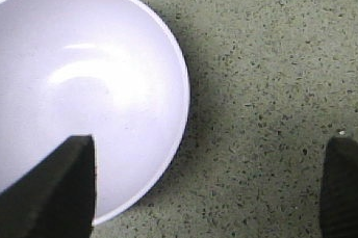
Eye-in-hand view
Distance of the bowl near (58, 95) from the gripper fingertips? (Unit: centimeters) 21.3 centimeters
